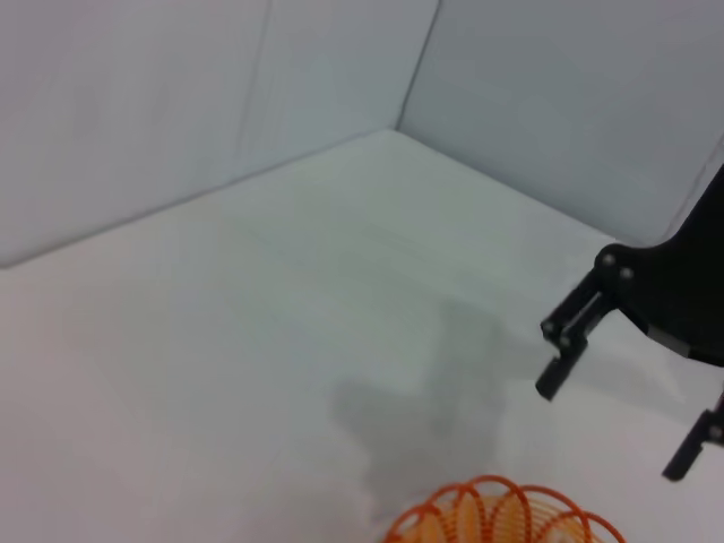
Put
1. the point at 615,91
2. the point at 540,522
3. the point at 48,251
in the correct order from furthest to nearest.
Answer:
the point at 615,91 → the point at 48,251 → the point at 540,522

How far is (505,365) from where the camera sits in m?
0.587

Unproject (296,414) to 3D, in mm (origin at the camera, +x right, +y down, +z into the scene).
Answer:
(-38, 93, 459)

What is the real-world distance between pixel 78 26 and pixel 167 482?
286 mm

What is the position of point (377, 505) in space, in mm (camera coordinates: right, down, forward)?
(14, 139, 418)

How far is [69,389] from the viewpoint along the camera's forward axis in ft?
1.371

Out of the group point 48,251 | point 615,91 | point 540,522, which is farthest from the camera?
point 615,91

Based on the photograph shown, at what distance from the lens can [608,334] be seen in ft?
2.274

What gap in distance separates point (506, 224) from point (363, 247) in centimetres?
24.3

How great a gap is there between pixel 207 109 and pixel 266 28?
3.54 inches

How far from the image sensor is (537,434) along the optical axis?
0.524 metres

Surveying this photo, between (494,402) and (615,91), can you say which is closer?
(494,402)

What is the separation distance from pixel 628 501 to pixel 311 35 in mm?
501

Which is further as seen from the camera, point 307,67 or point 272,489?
point 307,67

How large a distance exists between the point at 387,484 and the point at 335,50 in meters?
0.486

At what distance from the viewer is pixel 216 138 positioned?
63.5cm

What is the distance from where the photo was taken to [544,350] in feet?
2.065

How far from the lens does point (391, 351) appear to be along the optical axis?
0.552m

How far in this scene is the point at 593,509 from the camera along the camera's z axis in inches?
18.76

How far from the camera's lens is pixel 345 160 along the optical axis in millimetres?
856

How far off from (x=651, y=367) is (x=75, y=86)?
1.817ft

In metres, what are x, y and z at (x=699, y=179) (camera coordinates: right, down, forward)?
(0.436, -0.121, 0.879)

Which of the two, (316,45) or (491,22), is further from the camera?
(491,22)
